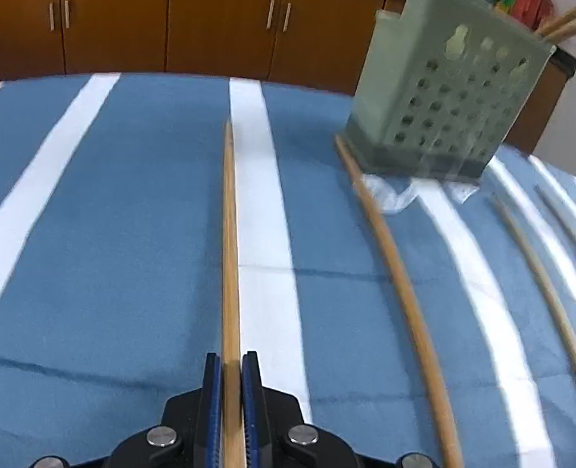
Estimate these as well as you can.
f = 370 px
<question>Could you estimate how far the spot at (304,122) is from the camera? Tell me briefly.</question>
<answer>The spot at (304,122) sits about 291 mm away.</answer>
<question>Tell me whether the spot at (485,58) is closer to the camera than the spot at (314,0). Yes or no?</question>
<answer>Yes.</answer>
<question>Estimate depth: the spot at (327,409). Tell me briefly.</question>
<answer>The spot at (327,409) sits about 128 mm away.</answer>
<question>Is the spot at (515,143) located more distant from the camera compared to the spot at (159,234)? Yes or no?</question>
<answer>Yes.</answer>
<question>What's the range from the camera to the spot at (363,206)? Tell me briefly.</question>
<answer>It's 226 mm away.</answer>
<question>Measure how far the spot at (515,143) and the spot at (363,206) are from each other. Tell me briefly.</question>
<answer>About 1966 mm apart.</answer>
